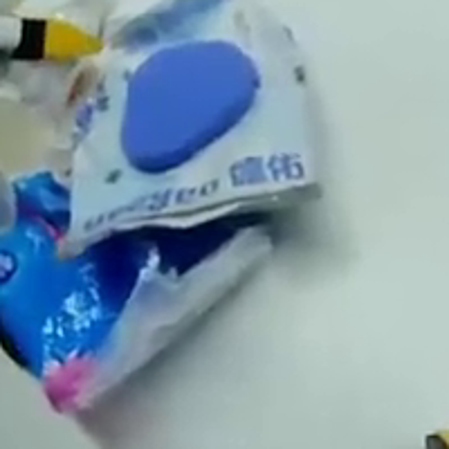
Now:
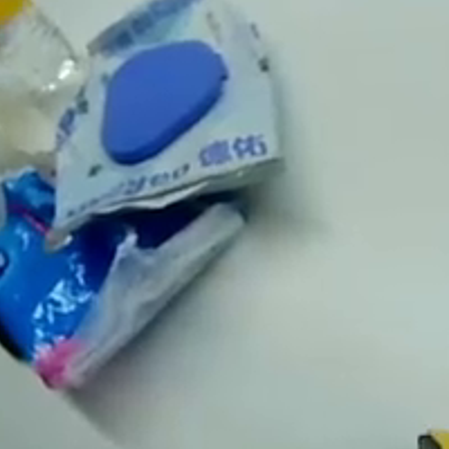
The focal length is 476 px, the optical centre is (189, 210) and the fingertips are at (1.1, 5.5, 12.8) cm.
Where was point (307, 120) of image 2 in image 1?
[342, 136]
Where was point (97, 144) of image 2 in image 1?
[117, 147]
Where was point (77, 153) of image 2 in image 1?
[94, 155]
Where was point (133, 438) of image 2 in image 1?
out of view
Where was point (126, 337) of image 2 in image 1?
[142, 362]
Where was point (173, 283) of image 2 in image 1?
[194, 308]
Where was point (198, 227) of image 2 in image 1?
[225, 253]
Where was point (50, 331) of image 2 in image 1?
[59, 347]
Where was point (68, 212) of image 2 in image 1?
[85, 223]
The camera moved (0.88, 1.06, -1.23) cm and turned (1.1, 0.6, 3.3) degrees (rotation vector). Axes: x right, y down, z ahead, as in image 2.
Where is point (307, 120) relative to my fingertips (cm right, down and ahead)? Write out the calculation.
In image 1: (342, 136)
Lens distortion: too large to triangulate
Depth ≈ 21.8 cm
Right of the camera ≈ 5.6 cm
Down from the camera ≈ -4.3 cm
Offset = (right, down, depth) - fingertips = (5.6, -4.3, 21.8) - (1.1, 5.5, 12.8) = (4.5, -9.8, 9.0) cm
Between the fingers? no
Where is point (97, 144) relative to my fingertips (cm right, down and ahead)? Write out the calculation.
In image 1: (117, 147)
Lens distortion: small
With the camera's turn undone = (117, 147) rotated by (-1.1, -0.6, -3.3) degrees = (109, 161)
Shift in y = 161 - 144 = 17 px
Pixels from centre = 161 - 210 = -49 px
Depth = (focal length · move down - pixels from centre · move ahead) / shift = (476 · 1.06 - (-49) · (-1.23)) / 17 = (504.56 - 60.27) / 17 = 444.29 / 17 = 26.1 cm
Right of the camera = (x - centre x) · depth / focal length = (97 - 189) · 26.1 / 476 = -5.0 cm
Down from the camera = (y - centre y) · depth / focal length = (144 - 210) · 26.1 / 476 = -3.6 cm
Offset = (right, down, depth) - fingertips = (-5.0, -3.6, 26.1) - (1.1, 5.5, 12.8) = (-6.1, -9.1, 13.3) cm
Between the fingers? no
